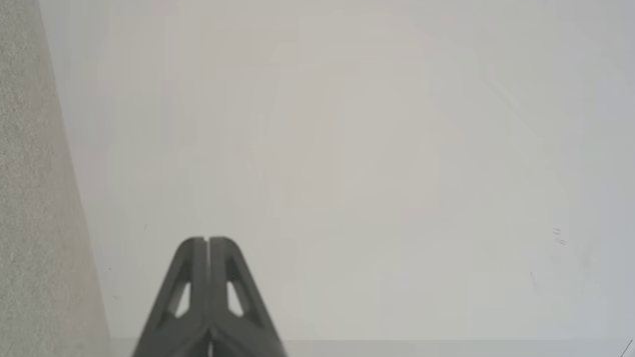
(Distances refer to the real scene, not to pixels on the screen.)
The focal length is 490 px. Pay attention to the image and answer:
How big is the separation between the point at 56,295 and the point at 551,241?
60.2 cm

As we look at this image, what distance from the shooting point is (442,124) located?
59.9 centimetres

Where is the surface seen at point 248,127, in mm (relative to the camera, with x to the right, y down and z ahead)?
(-84, -62, 602)

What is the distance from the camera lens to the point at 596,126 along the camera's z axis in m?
0.610

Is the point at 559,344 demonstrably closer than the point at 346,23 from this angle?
No

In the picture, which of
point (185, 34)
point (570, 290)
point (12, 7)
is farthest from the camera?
point (570, 290)

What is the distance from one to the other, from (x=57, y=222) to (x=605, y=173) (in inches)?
23.61

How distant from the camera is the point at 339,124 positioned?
604 mm

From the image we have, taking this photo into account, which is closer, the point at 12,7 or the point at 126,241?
the point at 12,7

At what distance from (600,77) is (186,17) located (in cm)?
44.6

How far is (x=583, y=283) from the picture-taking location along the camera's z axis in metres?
0.735

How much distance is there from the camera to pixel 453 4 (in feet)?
1.737

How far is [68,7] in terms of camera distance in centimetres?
50.8

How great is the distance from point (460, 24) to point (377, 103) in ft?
0.385

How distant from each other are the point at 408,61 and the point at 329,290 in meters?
0.352

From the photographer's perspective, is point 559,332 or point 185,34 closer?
point 185,34

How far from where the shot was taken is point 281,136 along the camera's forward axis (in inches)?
23.98

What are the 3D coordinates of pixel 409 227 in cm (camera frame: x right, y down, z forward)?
(11.5, 6.5, 68.3)

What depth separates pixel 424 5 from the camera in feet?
1.740

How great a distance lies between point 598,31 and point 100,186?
1.980 ft

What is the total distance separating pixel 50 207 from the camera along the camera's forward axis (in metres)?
0.319

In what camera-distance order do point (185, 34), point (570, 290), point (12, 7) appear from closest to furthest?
point (12, 7) → point (185, 34) → point (570, 290)

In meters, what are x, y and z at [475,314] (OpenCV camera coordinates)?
(0.220, 0.196, 0.767)
